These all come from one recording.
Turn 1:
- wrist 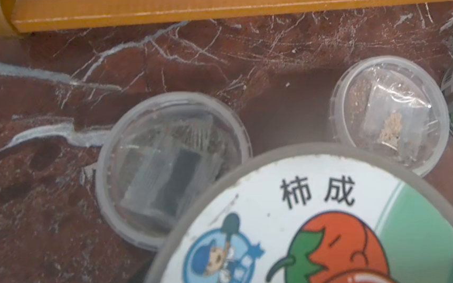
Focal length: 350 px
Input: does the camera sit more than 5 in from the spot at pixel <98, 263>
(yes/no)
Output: Yes.
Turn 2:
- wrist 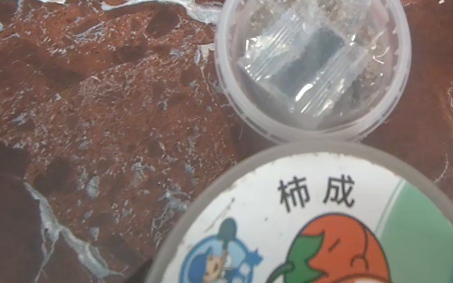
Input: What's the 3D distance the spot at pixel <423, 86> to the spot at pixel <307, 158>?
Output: The direct distance between the spot at pixel <423, 86> and the spot at pixel <307, 158> works out to 4 in.
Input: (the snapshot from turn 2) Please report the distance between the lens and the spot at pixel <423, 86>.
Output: The spot at pixel <423, 86> appears at a camera distance of 7 in.
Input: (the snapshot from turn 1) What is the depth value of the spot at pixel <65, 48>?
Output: The spot at pixel <65, 48> lies at roughly 10 in from the camera.
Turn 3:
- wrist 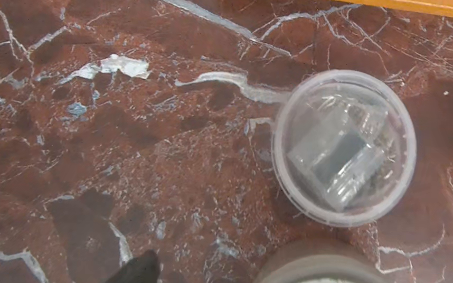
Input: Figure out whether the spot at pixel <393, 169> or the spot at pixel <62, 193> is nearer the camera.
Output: Between the spot at pixel <62, 193> and the spot at pixel <393, 169>, the one more in the foreground is the spot at pixel <393, 169>.
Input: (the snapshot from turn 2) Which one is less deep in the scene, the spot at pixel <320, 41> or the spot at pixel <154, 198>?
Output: For the spot at pixel <320, 41> versus the spot at pixel <154, 198>, closer to the camera is the spot at pixel <320, 41>.
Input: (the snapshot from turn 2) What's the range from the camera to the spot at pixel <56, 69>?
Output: The spot at pixel <56, 69> sits 8 in from the camera.
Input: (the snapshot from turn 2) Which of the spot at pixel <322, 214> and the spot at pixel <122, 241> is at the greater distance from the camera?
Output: Between the spot at pixel <322, 214> and the spot at pixel <122, 241>, the one lying at greater depth is the spot at pixel <122, 241>.
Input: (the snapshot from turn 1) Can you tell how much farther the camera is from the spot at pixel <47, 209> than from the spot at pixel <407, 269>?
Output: Depth-wise, the spot at pixel <47, 209> exceeds the spot at pixel <407, 269> by 7 in.
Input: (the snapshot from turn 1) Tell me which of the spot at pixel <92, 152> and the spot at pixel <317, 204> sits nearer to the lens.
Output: In the comparison between the spot at pixel <92, 152> and the spot at pixel <317, 204>, the closer to the camera is the spot at pixel <317, 204>.
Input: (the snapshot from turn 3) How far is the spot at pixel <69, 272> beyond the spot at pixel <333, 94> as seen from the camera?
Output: Taking the spot at pixel <333, 94> as the reference, the spot at pixel <69, 272> is farther away by 3 in.
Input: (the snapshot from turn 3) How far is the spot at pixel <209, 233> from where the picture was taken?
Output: The camera sees the spot at pixel <209, 233> at a depth of 9 in.
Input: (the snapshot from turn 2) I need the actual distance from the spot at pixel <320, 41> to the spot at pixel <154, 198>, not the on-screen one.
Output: Going straight from the spot at pixel <320, 41> to the spot at pixel <154, 198> covers 4 in.
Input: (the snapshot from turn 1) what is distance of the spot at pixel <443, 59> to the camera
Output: The range from the camera to the spot at pixel <443, 59> is 10 in.
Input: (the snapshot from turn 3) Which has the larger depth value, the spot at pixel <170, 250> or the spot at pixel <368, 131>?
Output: Of the spot at pixel <170, 250> and the spot at pixel <368, 131>, the camera is farther from the spot at pixel <170, 250>.
